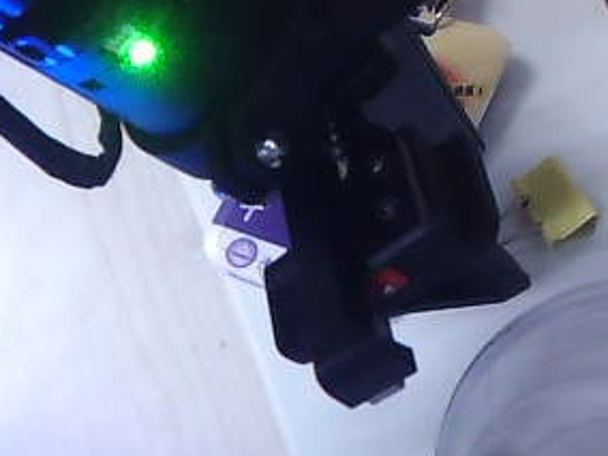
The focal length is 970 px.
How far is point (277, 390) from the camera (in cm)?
30.0
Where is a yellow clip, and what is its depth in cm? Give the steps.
Position in the image: (555, 200)
Edge pixels: (531, 219), (576, 187)
Size in the image = sqrt((576 - 531)^2 + (219 - 187)^2) = 55 px
Actual size ≈ 1.7 cm
Distance from the camera = focal length * actual size / size in the image = 970 * 1.7 / 55 = 30.0 cm
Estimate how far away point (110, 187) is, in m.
0.406
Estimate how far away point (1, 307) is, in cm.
39.2
